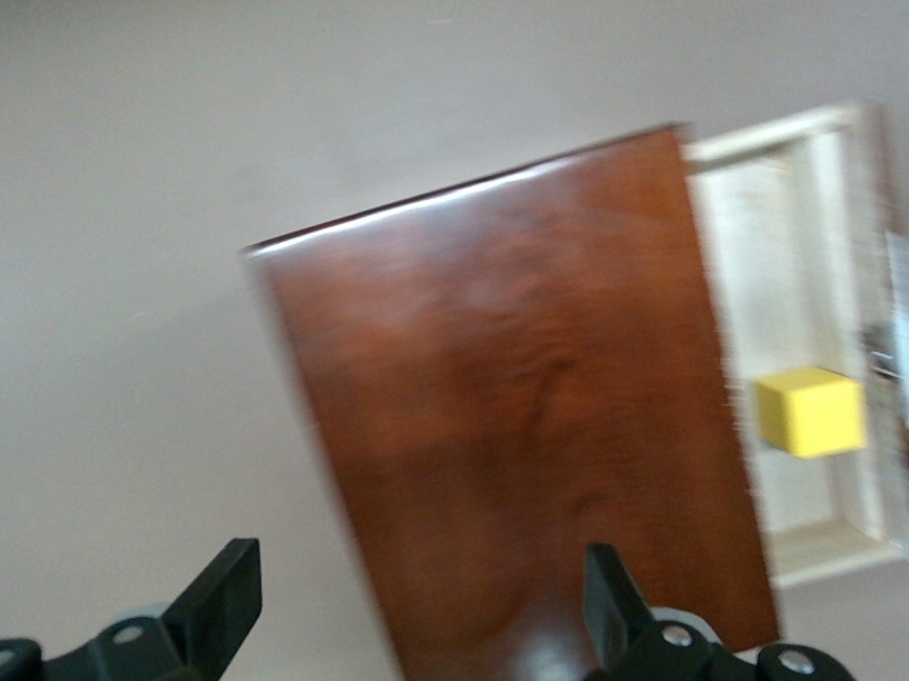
Prompt: Project the fingertip-to-yellow block at pixel (810, 407) vector onto the approach axis: how long is it?
Response: 0.220 meters

Prompt: Check: the yellow block at pixel (810, 407) lies to the left of the end effector?
Response: Nope

